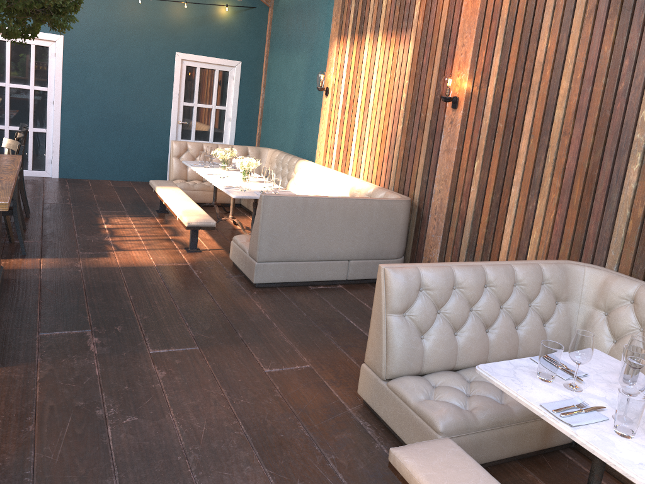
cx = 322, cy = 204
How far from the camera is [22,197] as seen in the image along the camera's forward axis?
6.31 m

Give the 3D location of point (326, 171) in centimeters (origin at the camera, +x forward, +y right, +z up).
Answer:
(719, 5, 42)

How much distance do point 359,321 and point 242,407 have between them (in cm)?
162

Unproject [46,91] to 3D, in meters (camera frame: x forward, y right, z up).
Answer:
(8.59, -4.26, 1.75)

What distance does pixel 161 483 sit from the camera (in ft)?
7.99

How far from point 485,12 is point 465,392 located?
3.39 metres

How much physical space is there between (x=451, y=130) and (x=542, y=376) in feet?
10.8

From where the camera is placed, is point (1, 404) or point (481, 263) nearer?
point (1, 404)

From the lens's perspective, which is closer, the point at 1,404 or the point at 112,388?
the point at 1,404

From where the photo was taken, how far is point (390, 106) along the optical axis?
20.5 feet

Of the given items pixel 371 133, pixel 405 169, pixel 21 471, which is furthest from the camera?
pixel 371 133

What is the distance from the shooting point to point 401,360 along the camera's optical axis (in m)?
3.02

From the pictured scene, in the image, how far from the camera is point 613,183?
3757mm

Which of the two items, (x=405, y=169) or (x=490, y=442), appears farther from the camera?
(x=405, y=169)

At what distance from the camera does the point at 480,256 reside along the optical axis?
16.0ft

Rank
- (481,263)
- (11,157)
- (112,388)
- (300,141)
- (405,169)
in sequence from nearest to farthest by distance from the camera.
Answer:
(112,388), (481,263), (11,157), (405,169), (300,141)

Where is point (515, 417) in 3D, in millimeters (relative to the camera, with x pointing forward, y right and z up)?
(2824, 978, -1079)

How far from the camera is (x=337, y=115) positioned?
737 cm

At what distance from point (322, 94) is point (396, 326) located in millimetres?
5380

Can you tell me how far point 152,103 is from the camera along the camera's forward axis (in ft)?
30.5

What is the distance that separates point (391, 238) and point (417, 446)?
10.9 feet

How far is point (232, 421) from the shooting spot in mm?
2951

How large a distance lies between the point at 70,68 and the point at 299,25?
11.9 feet
